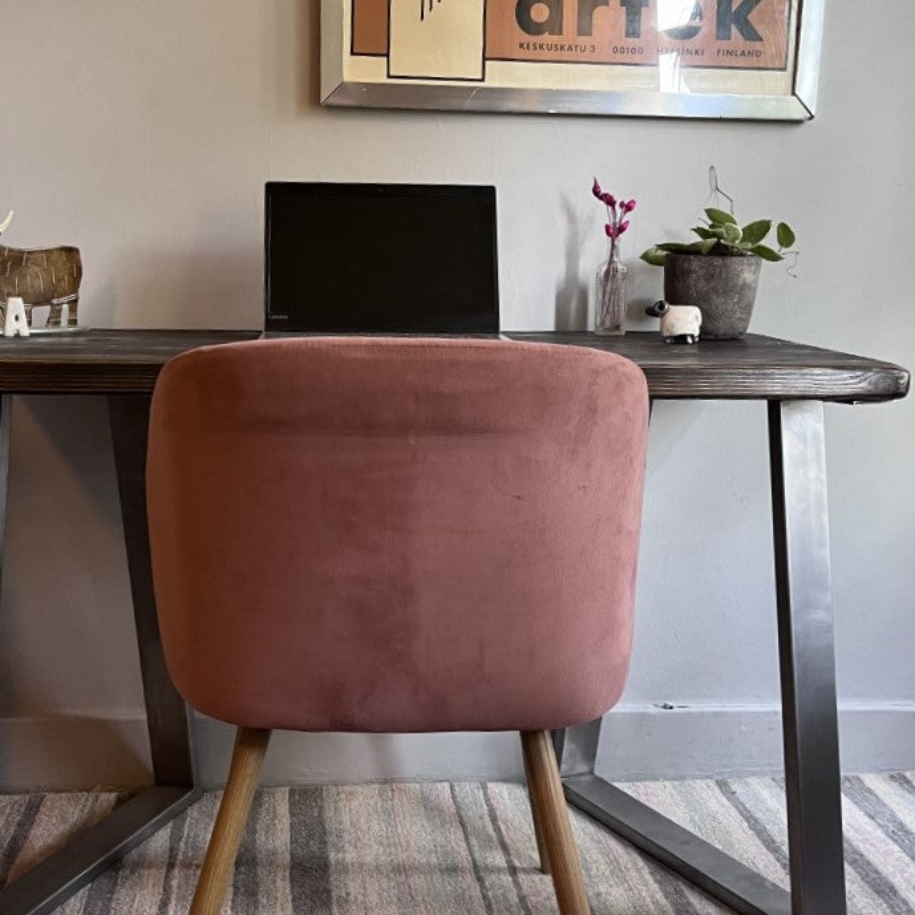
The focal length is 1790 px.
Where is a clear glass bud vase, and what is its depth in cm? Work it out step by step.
Position in the image: (611, 296)
Opposite edges: (608, 333), (612, 246)
Size in the image = √((612 − 608)² + (333 − 246)²) = 87 px
True size ≈ 12.7 cm
Depth = focal length × true size / size in the image = 1790 × 12.7 / 87 = 261.3 cm
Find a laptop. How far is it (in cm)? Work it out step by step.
Position in the image: (379, 259)
Opposite edges: (264, 254), (496, 264)
Size in the image = √((496 − 264)² + (264 − 254)²) = 232 px
True size ≈ 32.0 cm
Depth = focal length × true size / size in the image = 1790 × 32.0 / 232 = 246.9 cm
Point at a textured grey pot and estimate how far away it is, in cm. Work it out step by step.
Position in the image: (715, 290)
Opposite edges: (667, 262), (752, 311)
Size in the image = √((752 − 667)² + (311 − 262)²) = 98 px
True size ≈ 13.7 cm
Depth = focal length × true size / size in the image = 1790 × 13.7 / 98 = 250.2 cm
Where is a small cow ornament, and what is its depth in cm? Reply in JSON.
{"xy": [19, 270], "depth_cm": 241.6}
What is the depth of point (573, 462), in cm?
191.4
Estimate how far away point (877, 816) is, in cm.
269.1
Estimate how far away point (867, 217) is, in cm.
266.6
